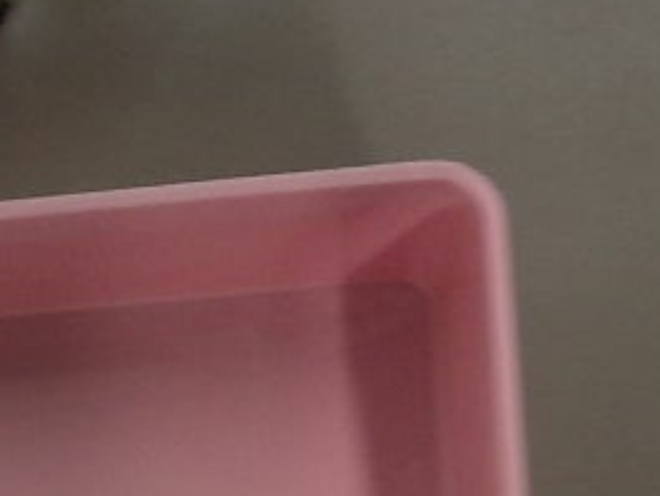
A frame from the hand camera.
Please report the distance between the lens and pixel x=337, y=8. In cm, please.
37.1 centimeters
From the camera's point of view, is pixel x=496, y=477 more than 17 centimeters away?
Yes
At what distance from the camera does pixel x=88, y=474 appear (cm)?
34.7 centimeters
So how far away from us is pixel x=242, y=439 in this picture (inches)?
13.6 inches
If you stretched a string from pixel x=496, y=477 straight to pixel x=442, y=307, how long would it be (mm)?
94 millimeters
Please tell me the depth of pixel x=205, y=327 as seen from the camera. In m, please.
0.353 meters
